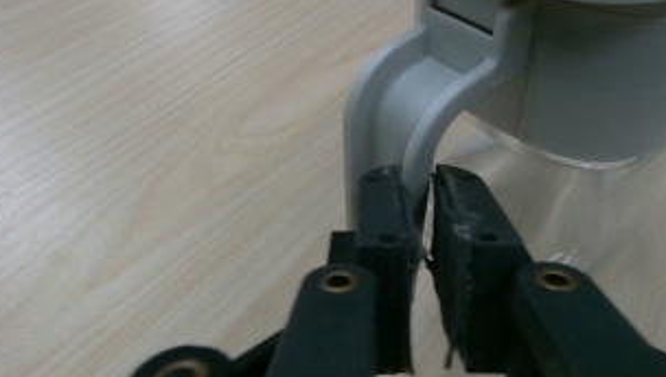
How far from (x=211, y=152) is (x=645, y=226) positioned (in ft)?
0.600

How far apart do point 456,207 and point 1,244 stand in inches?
7.37

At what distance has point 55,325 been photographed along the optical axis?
0.170 metres

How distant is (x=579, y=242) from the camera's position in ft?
0.549

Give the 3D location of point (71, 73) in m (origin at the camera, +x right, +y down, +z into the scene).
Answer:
(-0.145, -0.065, 0.278)

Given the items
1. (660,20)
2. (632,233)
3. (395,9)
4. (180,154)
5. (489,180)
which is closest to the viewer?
(660,20)

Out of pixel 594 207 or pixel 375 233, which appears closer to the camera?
pixel 375 233

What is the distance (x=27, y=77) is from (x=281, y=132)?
158 mm

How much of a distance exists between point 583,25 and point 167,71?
234mm

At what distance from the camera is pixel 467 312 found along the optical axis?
7.7 centimetres

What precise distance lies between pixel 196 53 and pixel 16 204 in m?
0.121

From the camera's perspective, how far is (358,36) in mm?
278

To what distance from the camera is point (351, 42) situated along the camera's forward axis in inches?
10.77

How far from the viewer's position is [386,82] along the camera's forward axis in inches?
4.78

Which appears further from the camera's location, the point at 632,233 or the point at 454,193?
the point at 632,233

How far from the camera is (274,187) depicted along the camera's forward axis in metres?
0.203

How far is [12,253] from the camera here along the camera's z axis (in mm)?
194

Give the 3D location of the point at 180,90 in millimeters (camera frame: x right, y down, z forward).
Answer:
(-79, -51, 256)

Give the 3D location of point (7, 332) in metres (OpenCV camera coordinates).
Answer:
(-0.108, 0.048, 0.171)

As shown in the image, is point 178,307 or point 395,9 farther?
point 395,9

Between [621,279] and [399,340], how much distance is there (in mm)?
117

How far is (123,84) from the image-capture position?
265 millimetres

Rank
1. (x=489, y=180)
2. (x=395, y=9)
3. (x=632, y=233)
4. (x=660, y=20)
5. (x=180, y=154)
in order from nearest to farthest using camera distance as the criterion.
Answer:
(x=660, y=20) < (x=632, y=233) < (x=489, y=180) < (x=180, y=154) < (x=395, y=9)
